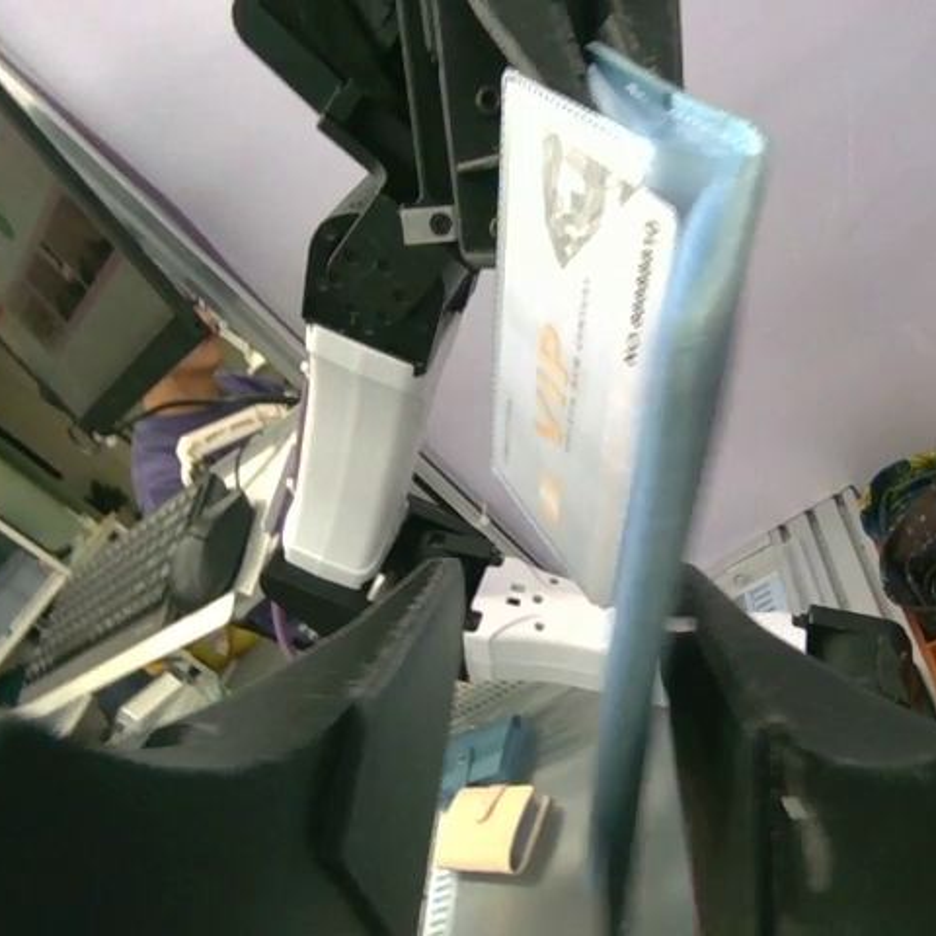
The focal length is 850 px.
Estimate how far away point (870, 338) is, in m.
0.71
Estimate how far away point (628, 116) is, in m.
0.15
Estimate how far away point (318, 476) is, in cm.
42.3
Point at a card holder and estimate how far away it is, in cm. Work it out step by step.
Position in the image: (494, 818)
Edges: (489, 871), (495, 786)
Apparent size = √((495 − 489)² + (871 − 786)²) = 85 px
Physical size ≈ 7.6 cm
Distance = focal length × physical size ÷ apparent size = 850 × 7.6 ÷ 85 = 76.0 cm
